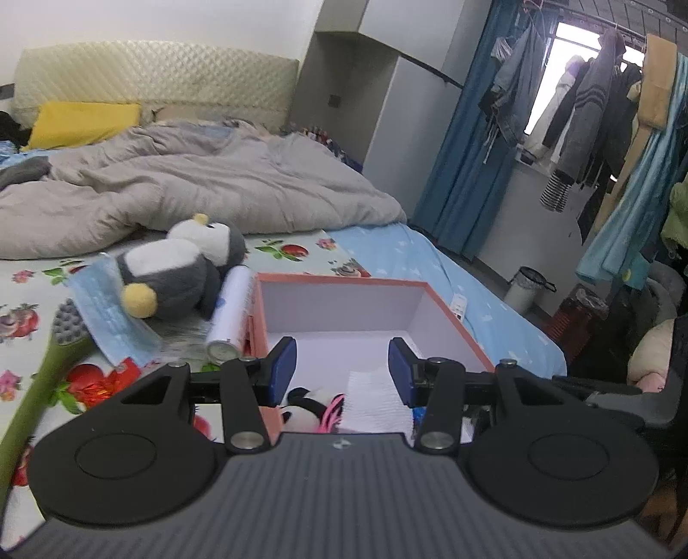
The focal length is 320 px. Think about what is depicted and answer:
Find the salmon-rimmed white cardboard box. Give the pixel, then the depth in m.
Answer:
[451, 320], 0.500 m

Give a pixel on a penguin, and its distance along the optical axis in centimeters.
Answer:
(176, 275), 43.0 centimeters

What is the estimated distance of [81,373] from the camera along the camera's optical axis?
12.97 inches

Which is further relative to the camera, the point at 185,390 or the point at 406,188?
the point at 406,188

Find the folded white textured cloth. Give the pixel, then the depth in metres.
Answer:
(374,406), 0.357 metres

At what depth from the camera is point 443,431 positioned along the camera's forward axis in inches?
2.41

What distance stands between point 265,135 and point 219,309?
1.011 m

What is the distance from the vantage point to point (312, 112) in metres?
2.069

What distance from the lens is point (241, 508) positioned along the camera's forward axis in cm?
3.9

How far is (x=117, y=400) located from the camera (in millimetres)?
64

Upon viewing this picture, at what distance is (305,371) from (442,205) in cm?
232.3

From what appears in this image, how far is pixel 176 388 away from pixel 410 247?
3.094ft

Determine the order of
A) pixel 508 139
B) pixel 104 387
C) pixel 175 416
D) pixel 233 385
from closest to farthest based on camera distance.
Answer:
pixel 175 416, pixel 233 385, pixel 104 387, pixel 508 139

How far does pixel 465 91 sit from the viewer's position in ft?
6.795

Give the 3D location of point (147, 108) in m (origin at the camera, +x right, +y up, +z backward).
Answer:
(-1.114, 0.921, -1.410)

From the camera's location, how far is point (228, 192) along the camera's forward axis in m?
0.739

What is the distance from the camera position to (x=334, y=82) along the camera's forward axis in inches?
79.36

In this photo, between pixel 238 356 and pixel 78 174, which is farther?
pixel 78 174

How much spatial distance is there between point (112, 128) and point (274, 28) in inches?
46.53

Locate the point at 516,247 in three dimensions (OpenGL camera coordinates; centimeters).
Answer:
(130.5, 17.2, -218.6)
